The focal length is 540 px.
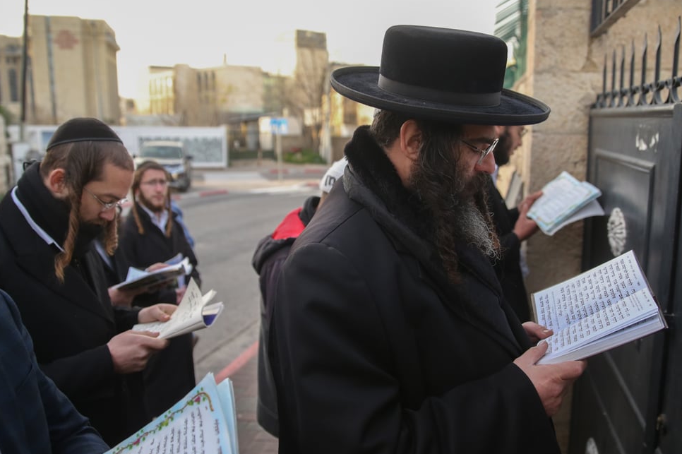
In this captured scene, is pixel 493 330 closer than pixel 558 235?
Yes

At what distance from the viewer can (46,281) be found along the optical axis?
2.03 meters

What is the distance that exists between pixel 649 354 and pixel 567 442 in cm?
180

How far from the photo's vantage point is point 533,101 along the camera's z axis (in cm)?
180

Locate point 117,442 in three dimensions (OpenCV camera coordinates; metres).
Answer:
(-0.89, 0.86, 2.22)

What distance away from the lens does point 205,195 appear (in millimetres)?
19826

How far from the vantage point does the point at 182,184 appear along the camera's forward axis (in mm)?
20594

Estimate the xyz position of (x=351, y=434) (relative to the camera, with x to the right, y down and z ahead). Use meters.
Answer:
(0.02, 0.47, 1.22)

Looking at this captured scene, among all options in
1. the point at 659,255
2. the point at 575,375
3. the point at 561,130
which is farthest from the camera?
the point at 561,130

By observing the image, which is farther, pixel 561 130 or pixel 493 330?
pixel 561 130

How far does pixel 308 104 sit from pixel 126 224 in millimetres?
39762

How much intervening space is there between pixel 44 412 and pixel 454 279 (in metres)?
1.12

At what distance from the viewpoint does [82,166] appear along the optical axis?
2.18 m

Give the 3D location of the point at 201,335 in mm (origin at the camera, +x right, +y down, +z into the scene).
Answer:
(-1570, 1228, 6190)

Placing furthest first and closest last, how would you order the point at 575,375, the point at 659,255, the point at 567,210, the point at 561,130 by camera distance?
the point at 561,130 > the point at 567,210 > the point at 659,255 > the point at 575,375

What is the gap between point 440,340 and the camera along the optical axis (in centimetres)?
136

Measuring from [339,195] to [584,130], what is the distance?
223 cm

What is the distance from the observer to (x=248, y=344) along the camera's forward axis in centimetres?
579

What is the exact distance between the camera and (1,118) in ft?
58.6

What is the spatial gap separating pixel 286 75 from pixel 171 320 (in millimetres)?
45686

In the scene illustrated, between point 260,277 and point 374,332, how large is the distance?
150 centimetres

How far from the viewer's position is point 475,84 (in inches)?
57.0

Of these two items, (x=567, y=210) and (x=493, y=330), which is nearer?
(x=493, y=330)
